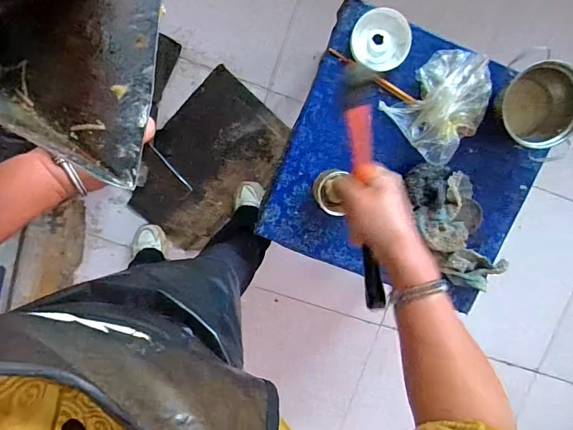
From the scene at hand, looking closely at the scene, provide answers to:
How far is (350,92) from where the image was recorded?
81.2cm

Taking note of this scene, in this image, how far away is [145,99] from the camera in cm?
27.6

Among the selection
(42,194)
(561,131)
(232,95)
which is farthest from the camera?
(232,95)

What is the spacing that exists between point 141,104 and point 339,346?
4.143 ft

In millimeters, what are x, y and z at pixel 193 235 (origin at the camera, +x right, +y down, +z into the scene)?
(-287, 62, 1247)

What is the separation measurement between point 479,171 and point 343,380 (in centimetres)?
88.0

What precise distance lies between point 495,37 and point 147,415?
1486mm

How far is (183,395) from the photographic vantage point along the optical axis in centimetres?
25.1

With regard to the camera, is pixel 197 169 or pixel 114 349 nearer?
pixel 114 349

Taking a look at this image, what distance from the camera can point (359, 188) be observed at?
0.45 meters

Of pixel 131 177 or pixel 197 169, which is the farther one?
pixel 197 169

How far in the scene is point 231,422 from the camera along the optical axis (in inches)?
9.77

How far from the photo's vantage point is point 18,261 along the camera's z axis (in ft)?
3.98

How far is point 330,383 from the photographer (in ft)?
4.66

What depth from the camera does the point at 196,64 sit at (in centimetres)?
119.7

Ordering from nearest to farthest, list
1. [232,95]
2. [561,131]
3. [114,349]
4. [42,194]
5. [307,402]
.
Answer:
[114,349]
[42,194]
[561,131]
[232,95]
[307,402]

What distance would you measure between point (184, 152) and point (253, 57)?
352 mm

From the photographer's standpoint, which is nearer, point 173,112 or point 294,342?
point 173,112

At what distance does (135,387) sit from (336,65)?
2.313ft

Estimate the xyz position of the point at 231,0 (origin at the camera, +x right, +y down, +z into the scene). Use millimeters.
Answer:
(-162, -629, 1176)

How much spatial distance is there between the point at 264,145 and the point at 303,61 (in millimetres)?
268

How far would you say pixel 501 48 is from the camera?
51.80 inches

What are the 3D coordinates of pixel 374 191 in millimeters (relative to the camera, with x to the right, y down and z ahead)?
(95, -25, 436)
